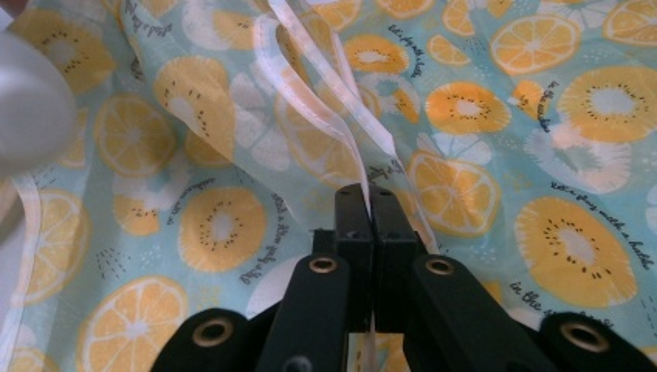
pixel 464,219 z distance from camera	159 mm
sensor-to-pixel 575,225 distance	150 mm
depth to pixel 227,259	163 mm
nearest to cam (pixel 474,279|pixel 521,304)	pixel 474,279
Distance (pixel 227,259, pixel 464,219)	115 mm
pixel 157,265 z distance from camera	166 mm
